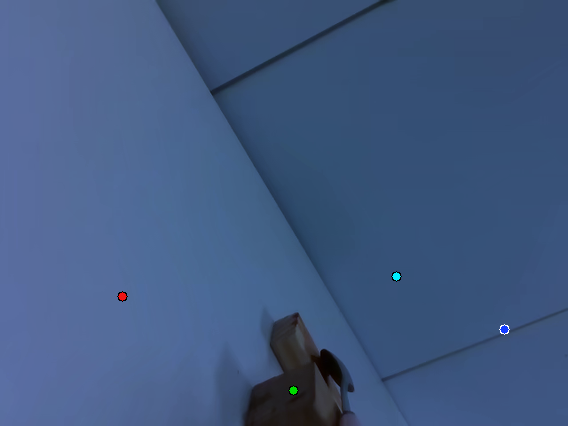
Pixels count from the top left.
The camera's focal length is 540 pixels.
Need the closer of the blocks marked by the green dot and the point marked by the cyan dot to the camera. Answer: the blocks marked by the green dot
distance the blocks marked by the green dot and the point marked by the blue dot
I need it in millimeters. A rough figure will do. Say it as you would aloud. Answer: four hundred seventy-eight millimetres
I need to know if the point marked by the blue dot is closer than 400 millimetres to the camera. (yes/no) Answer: no
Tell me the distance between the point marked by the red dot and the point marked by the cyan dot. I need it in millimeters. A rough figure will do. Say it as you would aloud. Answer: four hundred thirty-three millimetres
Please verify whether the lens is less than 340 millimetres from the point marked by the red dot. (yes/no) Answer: yes
